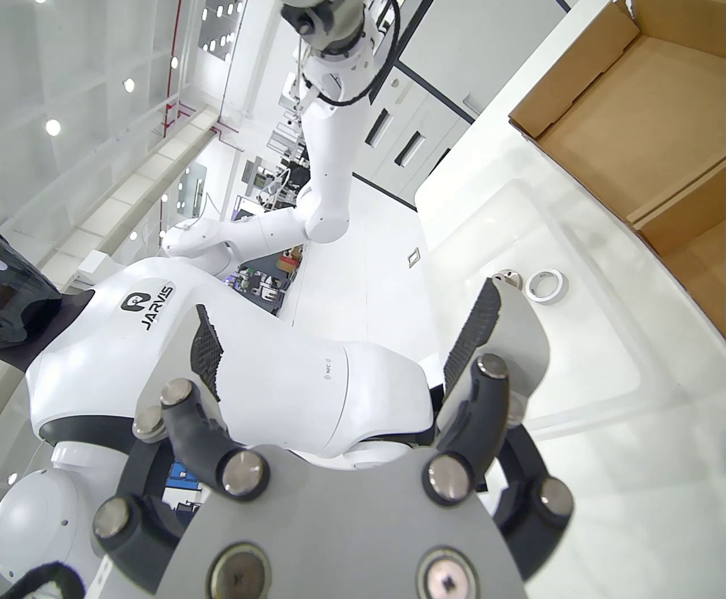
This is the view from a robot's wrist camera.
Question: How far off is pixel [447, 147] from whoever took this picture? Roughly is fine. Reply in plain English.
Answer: The depth is 92cm.

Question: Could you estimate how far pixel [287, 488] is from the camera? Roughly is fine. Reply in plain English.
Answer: About 5cm.

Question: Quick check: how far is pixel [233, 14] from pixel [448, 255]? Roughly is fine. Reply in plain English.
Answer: About 642cm apart.

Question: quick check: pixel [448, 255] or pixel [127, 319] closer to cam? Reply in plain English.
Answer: Pixel [127, 319] is the nearer one.

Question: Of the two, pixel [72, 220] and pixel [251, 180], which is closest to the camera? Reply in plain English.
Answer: Pixel [72, 220] is closer to the camera.

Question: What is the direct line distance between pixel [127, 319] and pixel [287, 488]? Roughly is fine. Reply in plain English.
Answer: I'd say 39cm.

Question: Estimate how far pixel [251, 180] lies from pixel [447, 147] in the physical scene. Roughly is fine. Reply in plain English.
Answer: Estimated: 562cm.

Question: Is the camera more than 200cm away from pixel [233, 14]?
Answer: Yep.

